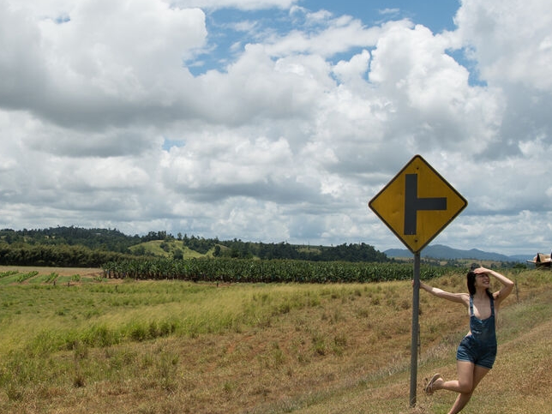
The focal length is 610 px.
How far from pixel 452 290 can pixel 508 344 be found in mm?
23488

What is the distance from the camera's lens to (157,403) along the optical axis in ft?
42.7

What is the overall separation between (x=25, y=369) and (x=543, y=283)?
33536 mm

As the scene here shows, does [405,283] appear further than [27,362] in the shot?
Yes

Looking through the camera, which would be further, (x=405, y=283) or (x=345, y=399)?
(x=405, y=283)

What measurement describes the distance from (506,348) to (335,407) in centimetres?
604

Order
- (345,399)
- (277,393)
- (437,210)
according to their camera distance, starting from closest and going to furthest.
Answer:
(437,210)
(345,399)
(277,393)

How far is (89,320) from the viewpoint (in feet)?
84.8

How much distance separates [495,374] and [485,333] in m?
4.01

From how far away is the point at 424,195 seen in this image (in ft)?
24.2

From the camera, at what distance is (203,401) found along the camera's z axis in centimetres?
1331

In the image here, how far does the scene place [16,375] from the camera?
14923 mm

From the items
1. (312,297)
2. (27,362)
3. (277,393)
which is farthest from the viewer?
(312,297)

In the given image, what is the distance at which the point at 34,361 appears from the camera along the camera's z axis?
1671 cm

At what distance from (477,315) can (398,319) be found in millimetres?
17139

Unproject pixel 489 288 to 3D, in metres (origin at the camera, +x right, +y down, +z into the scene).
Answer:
(2.23, 0.86, 6.88)

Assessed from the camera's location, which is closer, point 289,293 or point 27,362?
point 27,362

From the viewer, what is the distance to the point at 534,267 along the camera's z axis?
271 ft

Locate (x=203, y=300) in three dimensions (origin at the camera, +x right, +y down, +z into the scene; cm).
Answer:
(-451, 577, 3767)

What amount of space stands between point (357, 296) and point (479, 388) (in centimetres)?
2500

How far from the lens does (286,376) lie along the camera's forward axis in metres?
15.6

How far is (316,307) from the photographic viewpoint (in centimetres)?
2998

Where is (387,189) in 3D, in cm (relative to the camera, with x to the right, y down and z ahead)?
(129, -20, 750)
